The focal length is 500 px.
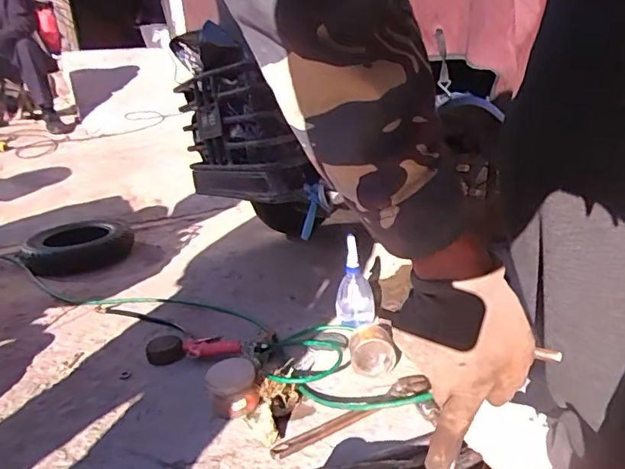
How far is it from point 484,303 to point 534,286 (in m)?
0.159

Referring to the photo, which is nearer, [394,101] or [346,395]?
[394,101]

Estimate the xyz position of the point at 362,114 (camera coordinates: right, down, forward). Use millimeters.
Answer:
(34, -82, 343)

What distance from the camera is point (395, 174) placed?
0.359 meters

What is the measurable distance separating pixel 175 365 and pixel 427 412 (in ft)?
1.646

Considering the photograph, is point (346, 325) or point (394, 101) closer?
point (394, 101)

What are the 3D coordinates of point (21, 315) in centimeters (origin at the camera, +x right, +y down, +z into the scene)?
(-74.7, 20.7, 129.5)

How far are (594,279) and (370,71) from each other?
0.955ft

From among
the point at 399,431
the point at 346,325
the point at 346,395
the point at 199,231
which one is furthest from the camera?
the point at 199,231

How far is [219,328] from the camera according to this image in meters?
1.125

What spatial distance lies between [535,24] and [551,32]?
1.043 metres

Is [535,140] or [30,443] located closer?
[535,140]

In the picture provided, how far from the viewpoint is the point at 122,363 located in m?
1.036

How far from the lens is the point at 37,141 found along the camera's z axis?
2.588 metres

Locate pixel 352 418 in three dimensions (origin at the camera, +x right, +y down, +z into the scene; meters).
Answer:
(0.064, 0.295, 0.807)

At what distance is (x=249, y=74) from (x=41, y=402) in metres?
0.735

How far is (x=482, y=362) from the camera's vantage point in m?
0.397

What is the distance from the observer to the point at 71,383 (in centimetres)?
99.1

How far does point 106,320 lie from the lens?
4.031 feet

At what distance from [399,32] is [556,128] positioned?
202mm

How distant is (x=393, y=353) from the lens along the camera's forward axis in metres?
0.933

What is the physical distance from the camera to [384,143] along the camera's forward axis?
0.353 meters

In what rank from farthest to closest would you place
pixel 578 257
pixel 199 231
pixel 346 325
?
pixel 199 231 → pixel 346 325 → pixel 578 257
